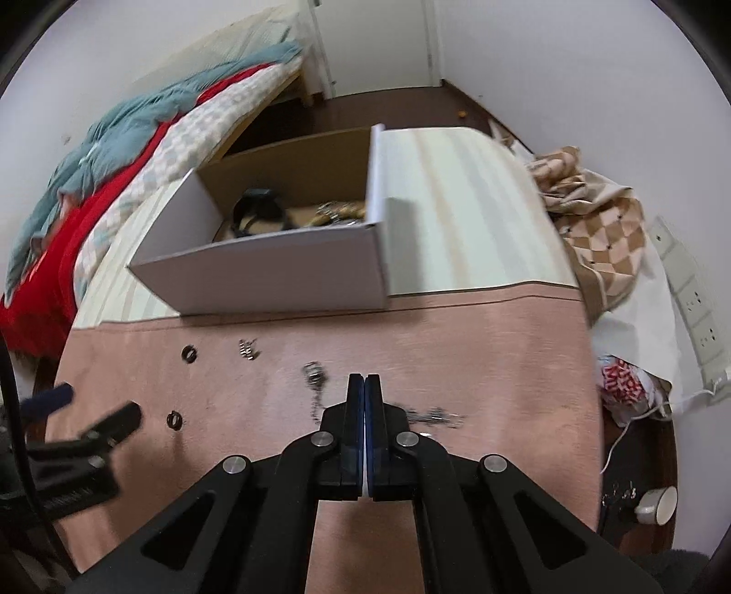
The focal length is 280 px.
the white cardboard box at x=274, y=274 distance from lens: 15.3cm.
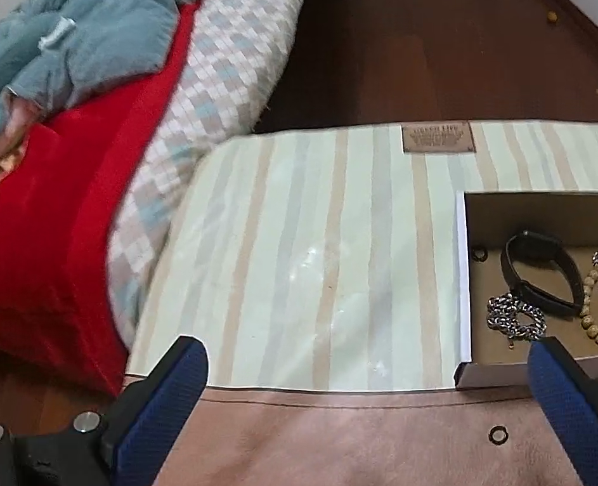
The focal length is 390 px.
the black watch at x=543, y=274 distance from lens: 26.4cm.
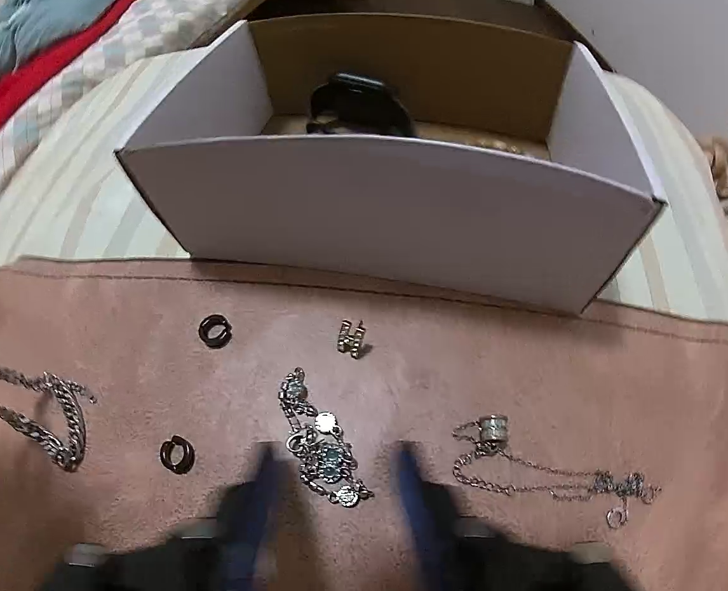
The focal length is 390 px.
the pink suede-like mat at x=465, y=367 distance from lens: 14.0cm.
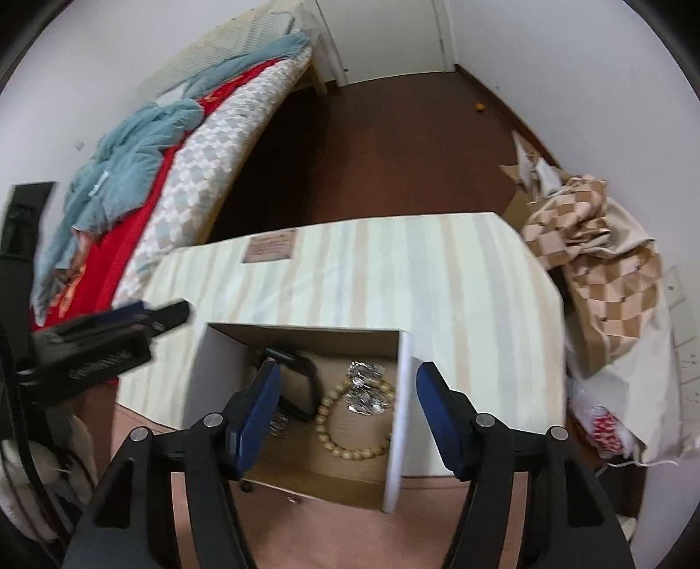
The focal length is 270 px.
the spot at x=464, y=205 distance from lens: 85.2cm.
